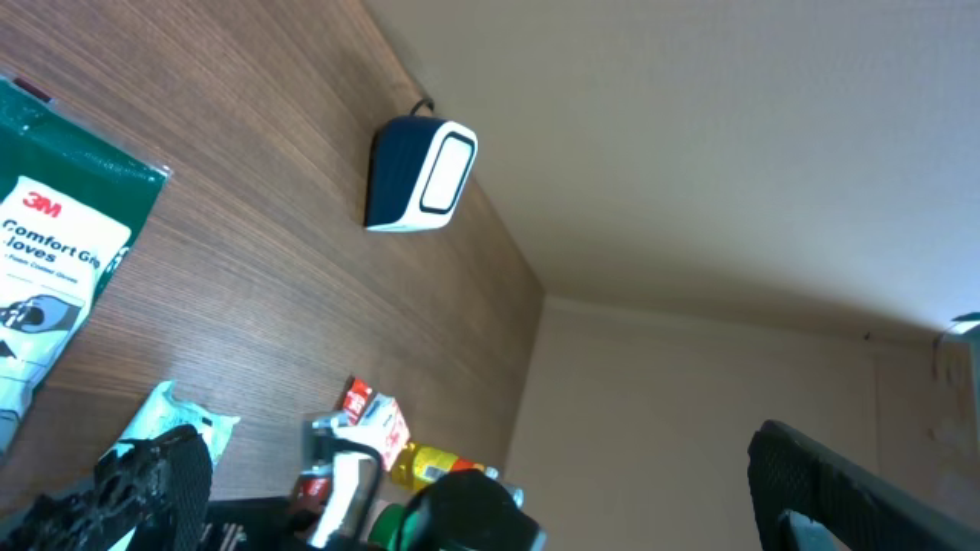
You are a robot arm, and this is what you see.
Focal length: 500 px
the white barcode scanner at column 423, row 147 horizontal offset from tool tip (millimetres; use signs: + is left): 63
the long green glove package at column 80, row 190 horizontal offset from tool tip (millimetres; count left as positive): 220
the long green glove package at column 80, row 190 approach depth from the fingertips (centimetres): 18.6
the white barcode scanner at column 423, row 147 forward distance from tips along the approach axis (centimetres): 39.9
